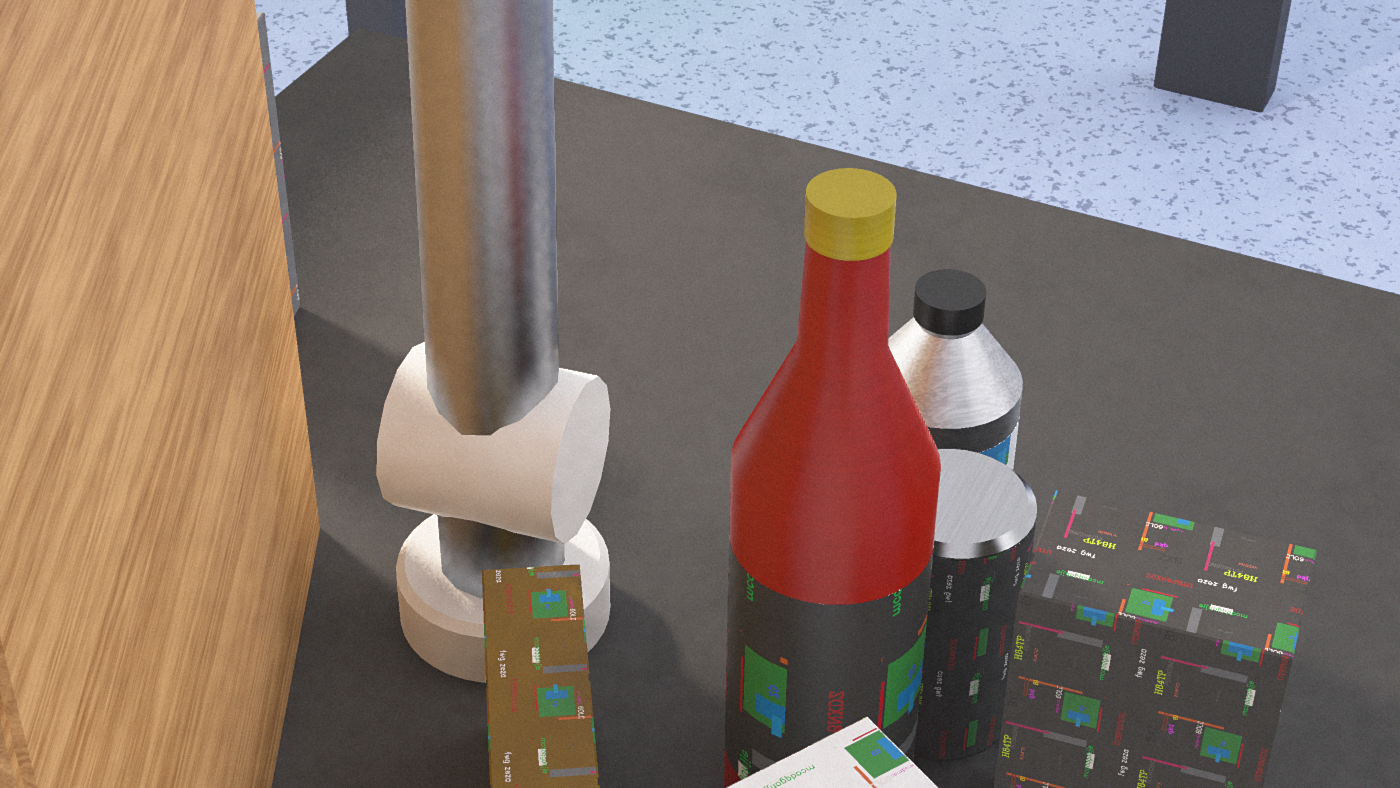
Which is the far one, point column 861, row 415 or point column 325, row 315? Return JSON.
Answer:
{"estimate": "point column 325, row 315"}
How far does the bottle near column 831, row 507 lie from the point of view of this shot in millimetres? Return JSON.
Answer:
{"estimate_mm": 807}
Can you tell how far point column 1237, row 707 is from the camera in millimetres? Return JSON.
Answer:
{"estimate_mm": 824}
